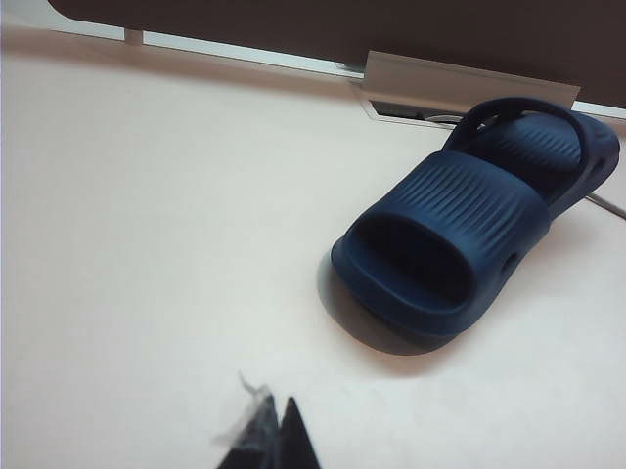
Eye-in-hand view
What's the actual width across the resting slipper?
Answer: 101 millimeters or so.
